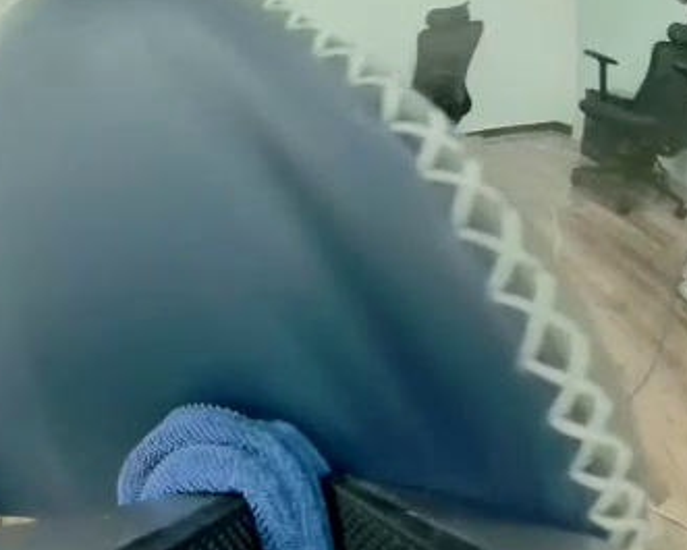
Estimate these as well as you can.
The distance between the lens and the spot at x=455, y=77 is 166.6 centimeters.
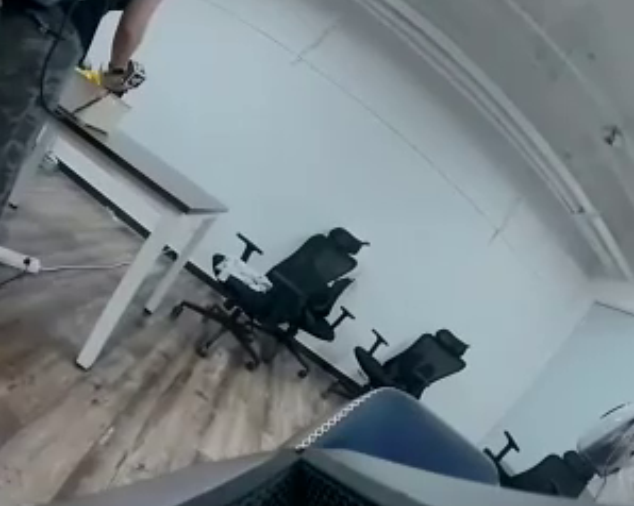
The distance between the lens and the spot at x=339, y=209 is 273.6 centimeters.
